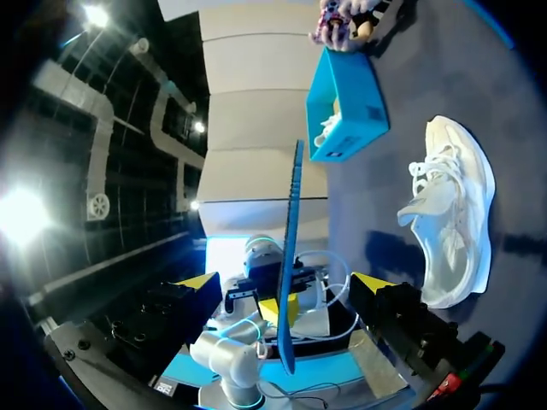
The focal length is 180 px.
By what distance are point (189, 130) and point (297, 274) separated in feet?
20.06

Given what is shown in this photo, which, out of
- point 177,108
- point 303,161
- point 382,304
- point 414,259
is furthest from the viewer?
point 177,108

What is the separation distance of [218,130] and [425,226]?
236.0cm

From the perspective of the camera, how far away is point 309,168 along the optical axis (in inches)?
77.74

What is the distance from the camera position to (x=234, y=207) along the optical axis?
1852mm

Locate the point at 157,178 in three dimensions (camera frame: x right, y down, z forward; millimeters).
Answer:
(-3637, -915, 4140)

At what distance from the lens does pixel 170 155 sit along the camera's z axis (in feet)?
14.65

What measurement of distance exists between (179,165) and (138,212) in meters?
2.06

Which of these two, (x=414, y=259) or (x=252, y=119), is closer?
(x=414, y=259)

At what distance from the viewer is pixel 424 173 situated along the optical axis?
20.1 cm

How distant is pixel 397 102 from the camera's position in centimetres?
31.8

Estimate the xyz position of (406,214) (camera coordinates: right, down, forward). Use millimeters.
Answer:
(131, 5, 164)

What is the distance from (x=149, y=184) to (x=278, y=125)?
4.08m

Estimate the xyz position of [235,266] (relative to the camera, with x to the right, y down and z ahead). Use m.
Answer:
(-0.534, 0.598, 1.812)

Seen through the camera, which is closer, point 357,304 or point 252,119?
point 357,304

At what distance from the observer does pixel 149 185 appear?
153.28 inches

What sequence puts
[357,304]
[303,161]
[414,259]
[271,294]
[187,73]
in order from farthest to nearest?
[187,73] → [303,161] → [414,259] → [271,294] → [357,304]

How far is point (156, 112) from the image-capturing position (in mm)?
3503

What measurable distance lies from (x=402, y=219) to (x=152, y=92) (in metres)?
5.73

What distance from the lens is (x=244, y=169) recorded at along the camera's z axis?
6.445ft

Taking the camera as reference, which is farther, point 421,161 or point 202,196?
point 202,196

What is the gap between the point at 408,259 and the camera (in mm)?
336

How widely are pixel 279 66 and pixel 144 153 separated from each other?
4122mm
